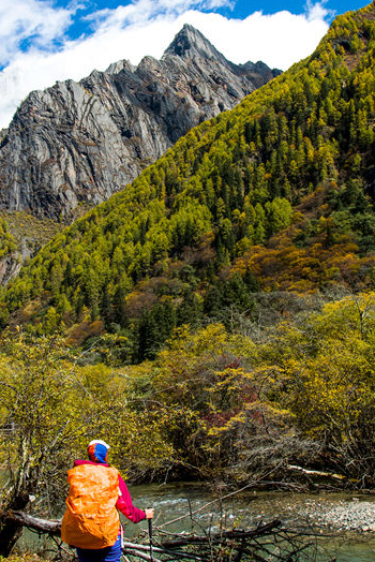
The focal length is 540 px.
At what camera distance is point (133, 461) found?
51.4 ft

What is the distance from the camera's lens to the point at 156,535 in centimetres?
1167

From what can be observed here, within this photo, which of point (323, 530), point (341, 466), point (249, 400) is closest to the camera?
point (323, 530)

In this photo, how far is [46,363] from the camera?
427 inches

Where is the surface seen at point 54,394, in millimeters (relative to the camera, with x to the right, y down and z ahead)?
(-2710, 2285, 10990)

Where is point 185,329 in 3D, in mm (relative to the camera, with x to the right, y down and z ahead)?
(-169, 3770, 42466)

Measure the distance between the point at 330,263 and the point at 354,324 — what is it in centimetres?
3959

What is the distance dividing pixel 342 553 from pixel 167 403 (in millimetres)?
17522

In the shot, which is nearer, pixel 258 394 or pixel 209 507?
pixel 209 507

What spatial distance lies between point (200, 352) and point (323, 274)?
3727 centimetres

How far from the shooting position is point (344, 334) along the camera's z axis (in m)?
29.6

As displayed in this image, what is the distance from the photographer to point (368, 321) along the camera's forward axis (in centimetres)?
3087

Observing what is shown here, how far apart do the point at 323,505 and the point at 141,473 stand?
32.1 feet

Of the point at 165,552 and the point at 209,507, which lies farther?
the point at 209,507

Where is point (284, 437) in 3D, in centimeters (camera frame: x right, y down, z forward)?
(407, 658, 2358)

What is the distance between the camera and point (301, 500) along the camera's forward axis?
21333 millimetres

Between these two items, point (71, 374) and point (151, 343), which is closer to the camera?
point (71, 374)

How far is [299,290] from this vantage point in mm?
65793

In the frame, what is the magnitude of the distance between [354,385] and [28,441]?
53.4 feet

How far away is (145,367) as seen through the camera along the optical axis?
46080 mm

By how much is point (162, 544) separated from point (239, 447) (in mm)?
17622

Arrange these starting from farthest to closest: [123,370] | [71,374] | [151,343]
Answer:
[151,343], [123,370], [71,374]

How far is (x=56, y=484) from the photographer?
10.6 m
